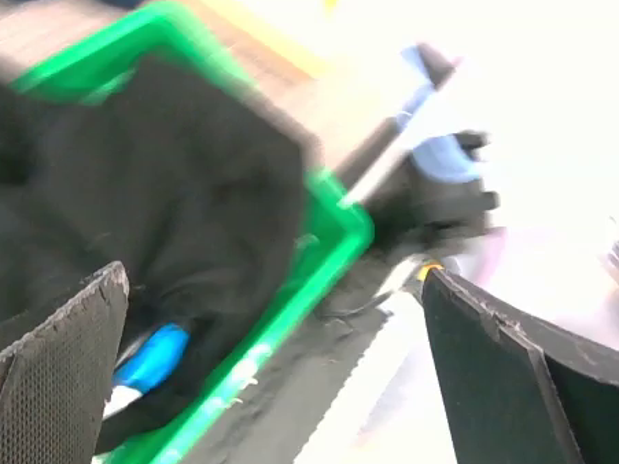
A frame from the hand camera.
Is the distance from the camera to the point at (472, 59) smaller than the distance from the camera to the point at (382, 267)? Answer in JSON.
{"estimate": false}
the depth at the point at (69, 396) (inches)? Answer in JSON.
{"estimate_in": 4.2}
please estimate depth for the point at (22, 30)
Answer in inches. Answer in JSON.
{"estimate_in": 16.3}
